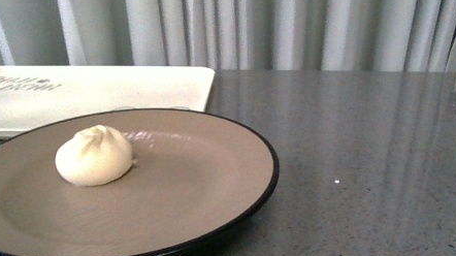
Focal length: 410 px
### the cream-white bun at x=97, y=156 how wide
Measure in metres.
about 0.057 m

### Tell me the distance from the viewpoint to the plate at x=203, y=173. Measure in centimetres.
about 33.2 cm

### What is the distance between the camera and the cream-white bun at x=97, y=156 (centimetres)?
about 30.4 cm

